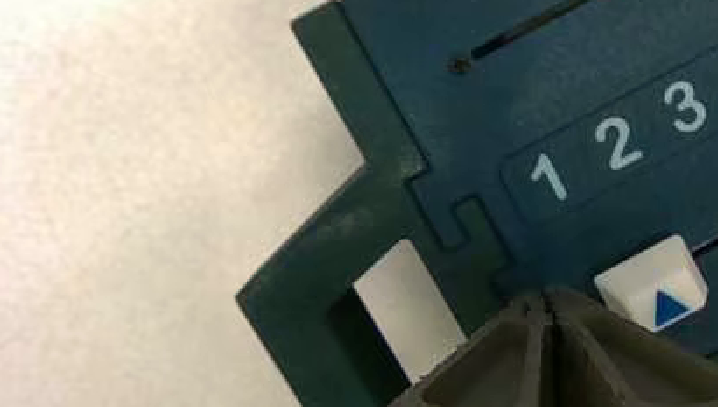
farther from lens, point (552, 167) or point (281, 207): point (281, 207)
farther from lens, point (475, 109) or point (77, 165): point (77, 165)
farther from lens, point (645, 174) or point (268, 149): point (268, 149)
